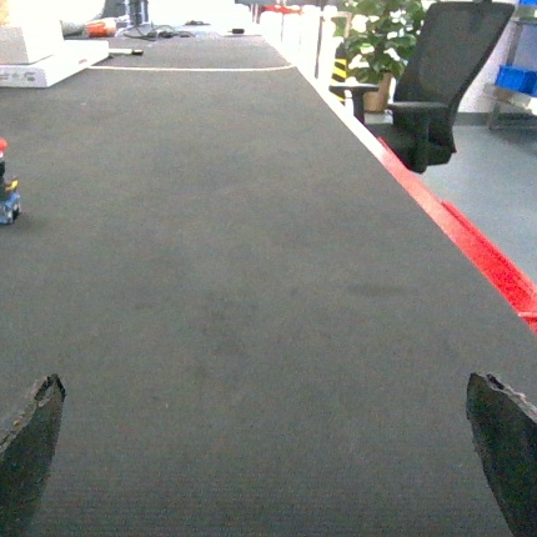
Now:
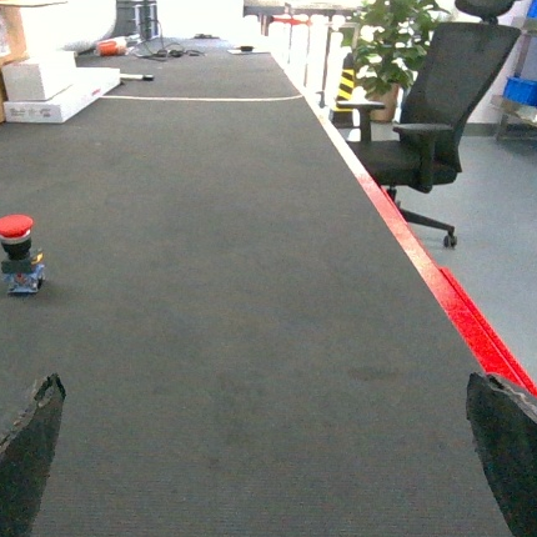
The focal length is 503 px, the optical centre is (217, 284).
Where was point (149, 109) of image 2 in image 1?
[137, 76]
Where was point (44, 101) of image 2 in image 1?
[27, 65]
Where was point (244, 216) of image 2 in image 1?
[235, 161]
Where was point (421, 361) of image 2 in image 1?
[426, 280]
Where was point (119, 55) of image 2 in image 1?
[108, 36]
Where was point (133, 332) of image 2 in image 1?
[114, 256]
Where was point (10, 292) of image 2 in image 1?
out of view
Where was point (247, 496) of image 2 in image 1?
[239, 401]
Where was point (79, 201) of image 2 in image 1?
[61, 149]
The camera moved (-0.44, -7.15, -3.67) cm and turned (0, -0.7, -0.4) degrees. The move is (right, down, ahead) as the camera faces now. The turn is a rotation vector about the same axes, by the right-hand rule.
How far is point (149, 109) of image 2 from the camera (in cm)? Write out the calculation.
In image 1: (137, 76)
Lens distortion: small
With the camera's turn undone = (137, 76) rotated by (0, 0.7, 0.4) degrees = (145, 76)
Disparity in y = 76 - 109 = -33 px
Pixels from centre = 76 - 284 = -208 px
Depth = (focal length * move down - pixels from centre * move ahead) / disparity = (503 * (-7.15) - (-208) * (-3.67)) / (-33) = (-3596.45 - 763.36) / (-33) = -4359.81 / (-33) = 132.1 cm
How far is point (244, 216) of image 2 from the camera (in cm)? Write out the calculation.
In image 1: (235, 161)
Lens distortion: small
With the camera's turn undone = (235, 161) rotated by (0, 0.7, 0.4) degrees = (242, 161)
Disparity in y = 161 - 216 = -55 px
Pixels from centre = 161 - 284 = -123 px
Depth = (focal length * move down - pixels from centre * move ahead) / disparity = (503 * (-7.15) - (-123) * (-3.67)) / (-55) = (-3596.45 - 451.41) / (-55) = -4047.86 / (-55) = 73.6 cm
